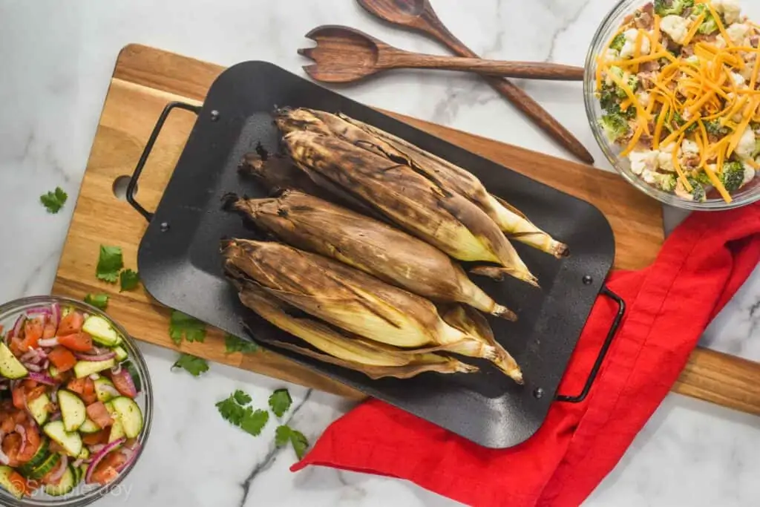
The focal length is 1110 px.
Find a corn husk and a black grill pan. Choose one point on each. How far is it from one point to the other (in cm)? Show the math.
Corn husk: at (425, 167), depth ~ 94.0 cm
Black grill pan: at (424, 396), depth ~ 100.1 cm
Offset in the image plane ~ 20.2 cm
Depth offset = 100.1 - 94.0 = 6.1 cm
Distance = sqrt(offset in the image plane**2 + depth offset**2) = sqrt(20.2**2 + 6.1**2) = 21.1 cm
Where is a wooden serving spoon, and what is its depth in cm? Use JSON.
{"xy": [378, 57], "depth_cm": 102.2}
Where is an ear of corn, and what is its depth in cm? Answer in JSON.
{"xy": [367, 248], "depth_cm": 93.2}
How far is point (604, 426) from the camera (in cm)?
99.1
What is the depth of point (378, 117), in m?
0.99
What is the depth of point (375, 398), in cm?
100.7
